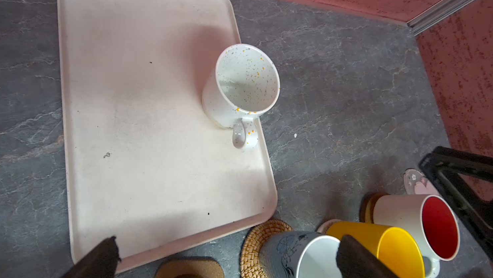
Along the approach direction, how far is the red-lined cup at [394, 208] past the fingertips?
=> 0.20 m
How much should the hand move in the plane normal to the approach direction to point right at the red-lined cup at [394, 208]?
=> 0.28 m right, then 0.19 m down
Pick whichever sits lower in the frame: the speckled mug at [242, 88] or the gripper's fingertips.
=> the gripper's fingertips
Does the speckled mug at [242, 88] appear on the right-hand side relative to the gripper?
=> yes
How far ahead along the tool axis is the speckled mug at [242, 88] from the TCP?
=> 0.28 m
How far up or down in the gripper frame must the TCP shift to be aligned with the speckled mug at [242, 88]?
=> 0.03 m down
